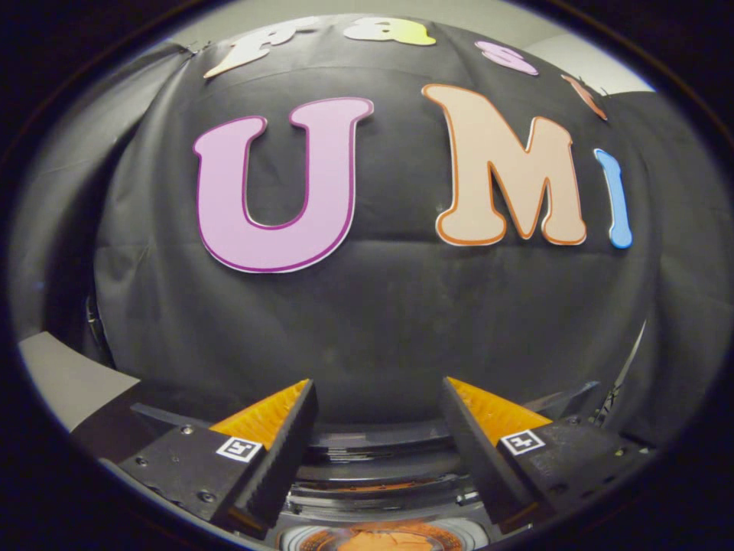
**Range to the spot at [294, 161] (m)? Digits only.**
0.311

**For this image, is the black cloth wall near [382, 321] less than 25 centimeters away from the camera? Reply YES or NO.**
NO

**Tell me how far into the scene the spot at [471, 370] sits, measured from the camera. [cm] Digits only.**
36.3

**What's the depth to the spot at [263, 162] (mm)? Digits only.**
315

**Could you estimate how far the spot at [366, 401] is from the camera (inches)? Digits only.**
14.8

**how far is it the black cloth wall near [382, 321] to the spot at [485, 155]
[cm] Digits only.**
31.4

